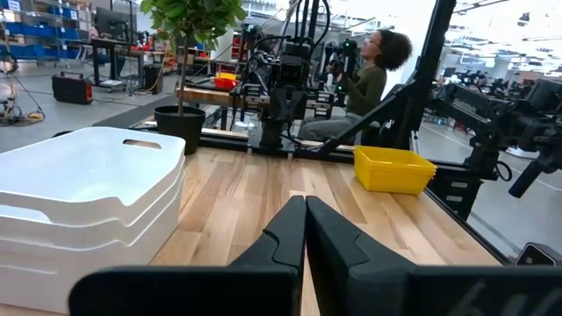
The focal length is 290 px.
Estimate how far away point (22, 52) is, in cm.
440.9
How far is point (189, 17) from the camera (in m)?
0.564
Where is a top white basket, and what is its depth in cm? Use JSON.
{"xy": [86, 175], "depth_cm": 44.7}
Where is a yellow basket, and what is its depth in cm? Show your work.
Location: (392, 170)
Edges: (355, 166), (433, 175)
Size in the image = sqrt((433 - 355)^2 + (175 - 166)^2) = 79 px
True size ≈ 17.2 cm
Distance = focal length * true size / size in the image = 290 * 17.2 / 79 = 63.1 cm
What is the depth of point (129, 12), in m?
4.638
